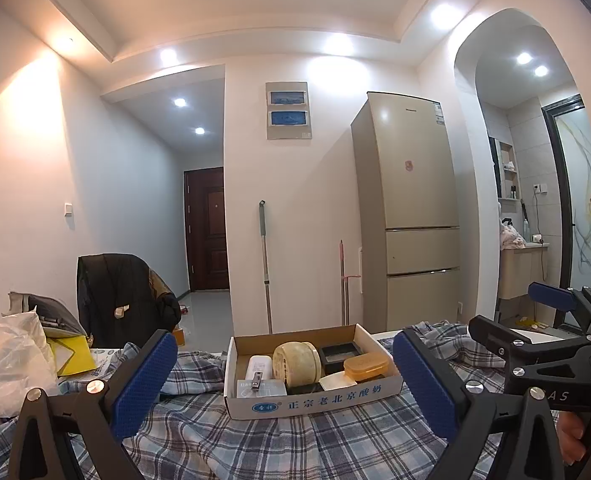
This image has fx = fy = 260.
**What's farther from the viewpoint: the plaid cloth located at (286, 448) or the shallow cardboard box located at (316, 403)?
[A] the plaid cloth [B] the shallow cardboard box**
[B] the shallow cardboard box

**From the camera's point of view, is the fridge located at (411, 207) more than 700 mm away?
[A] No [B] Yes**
[B] Yes

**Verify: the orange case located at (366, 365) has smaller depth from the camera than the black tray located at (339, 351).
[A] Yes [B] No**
[A] Yes

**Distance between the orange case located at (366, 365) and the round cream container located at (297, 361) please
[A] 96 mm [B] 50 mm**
[A] 96 mm

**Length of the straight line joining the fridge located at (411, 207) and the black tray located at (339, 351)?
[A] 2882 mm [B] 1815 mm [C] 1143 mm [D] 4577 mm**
[C] 1143 mm

